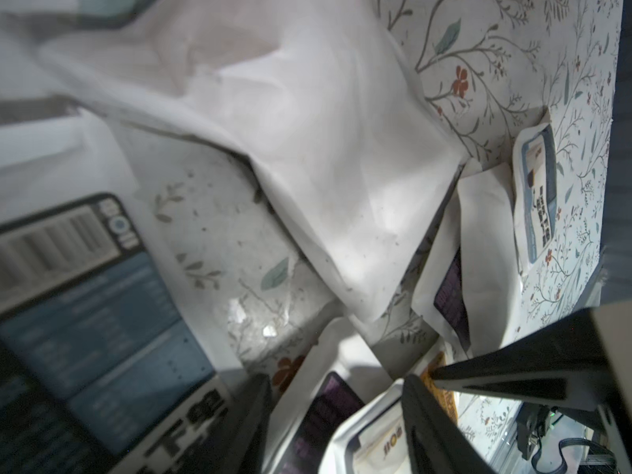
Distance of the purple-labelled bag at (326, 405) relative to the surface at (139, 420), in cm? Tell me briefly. Around 6.1 cm.
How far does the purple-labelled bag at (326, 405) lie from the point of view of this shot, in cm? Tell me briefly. Approximately 10.5 cm.
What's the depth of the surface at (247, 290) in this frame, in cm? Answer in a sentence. It's about 9.1 cm away.
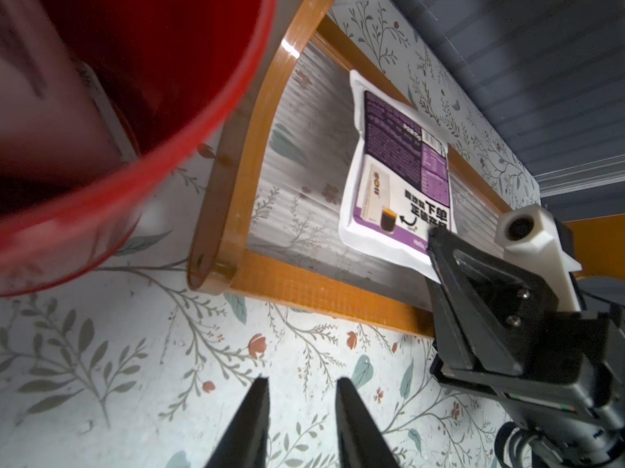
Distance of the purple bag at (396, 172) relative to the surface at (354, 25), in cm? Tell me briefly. Around 16.5 cm.
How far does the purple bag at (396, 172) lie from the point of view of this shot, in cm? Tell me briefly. Approximately 17.3 cm.
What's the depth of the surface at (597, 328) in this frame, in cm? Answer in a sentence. It's about 15.7 cm away.
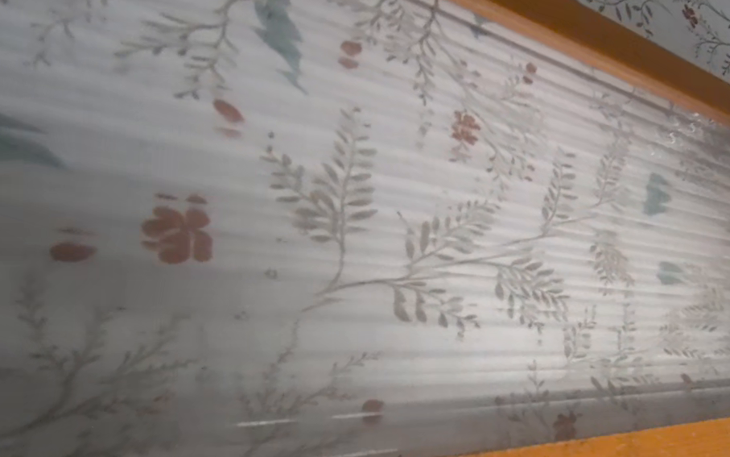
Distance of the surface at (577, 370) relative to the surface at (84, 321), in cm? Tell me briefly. Around 16.0 cm.
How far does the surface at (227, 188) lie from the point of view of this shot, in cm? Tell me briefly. Approximately 16.5 cm.
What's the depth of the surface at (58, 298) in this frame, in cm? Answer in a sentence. It's about 14.0 cm away.
